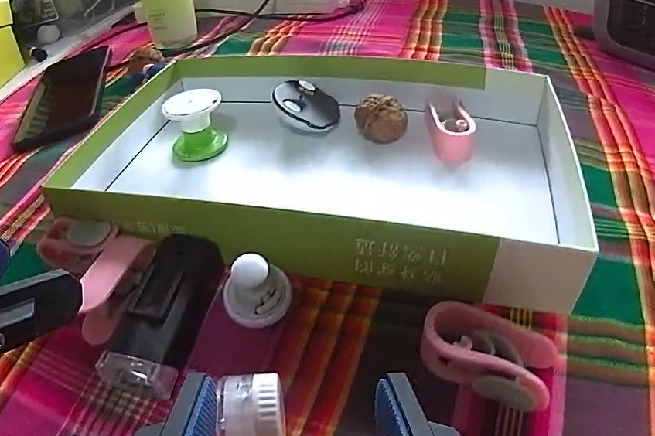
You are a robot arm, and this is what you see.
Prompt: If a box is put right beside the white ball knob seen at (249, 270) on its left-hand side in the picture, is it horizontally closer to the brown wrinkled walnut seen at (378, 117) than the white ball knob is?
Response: no

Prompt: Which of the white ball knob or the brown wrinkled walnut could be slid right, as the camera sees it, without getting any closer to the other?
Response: the brown wrinkled walnut

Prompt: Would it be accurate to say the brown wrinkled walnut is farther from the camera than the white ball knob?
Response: yes

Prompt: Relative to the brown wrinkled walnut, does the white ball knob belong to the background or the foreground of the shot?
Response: the foreground

